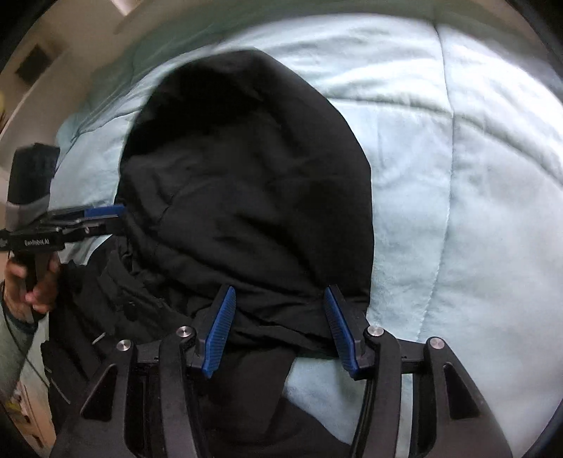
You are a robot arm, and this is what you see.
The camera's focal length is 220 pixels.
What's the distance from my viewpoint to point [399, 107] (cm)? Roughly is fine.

13 cm

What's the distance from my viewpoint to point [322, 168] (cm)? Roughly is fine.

11 cm

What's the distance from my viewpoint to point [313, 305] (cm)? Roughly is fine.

11 cm

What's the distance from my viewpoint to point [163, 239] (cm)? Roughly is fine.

13 cm

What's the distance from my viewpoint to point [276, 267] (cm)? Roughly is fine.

12 cm

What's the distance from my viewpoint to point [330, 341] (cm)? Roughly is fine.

10 cm

